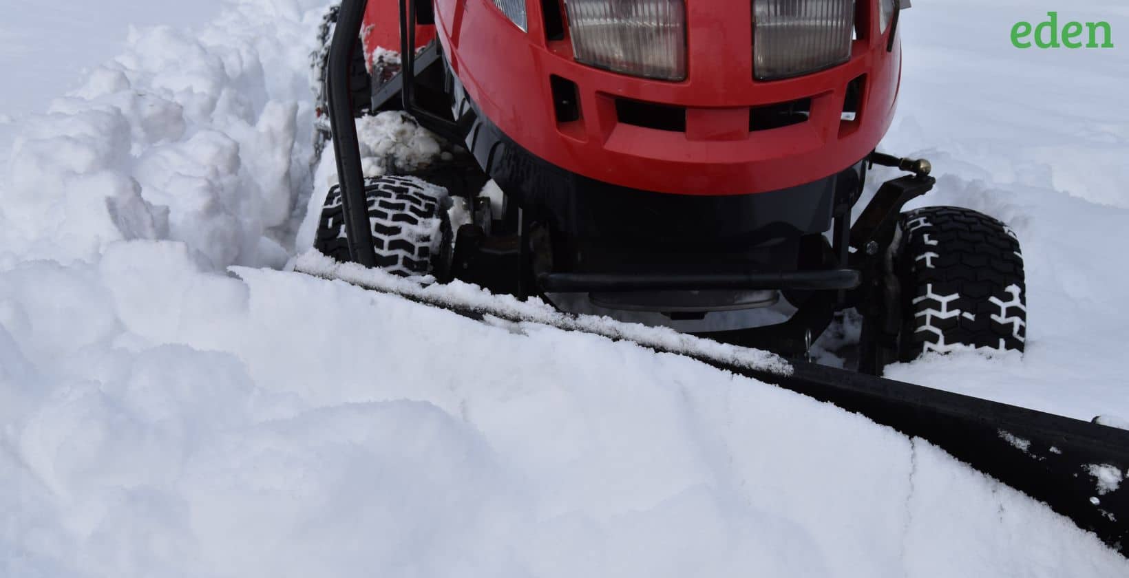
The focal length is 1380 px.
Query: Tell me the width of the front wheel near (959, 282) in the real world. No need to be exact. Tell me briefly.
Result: Probably around 0.2 metres.
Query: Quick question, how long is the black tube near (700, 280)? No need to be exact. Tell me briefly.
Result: Around 0.4 metres, longest side.
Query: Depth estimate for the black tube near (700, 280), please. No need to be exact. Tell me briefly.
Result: Roughly 1.8 metres.
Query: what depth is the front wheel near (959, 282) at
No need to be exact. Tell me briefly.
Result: Close to 1.9 metres.
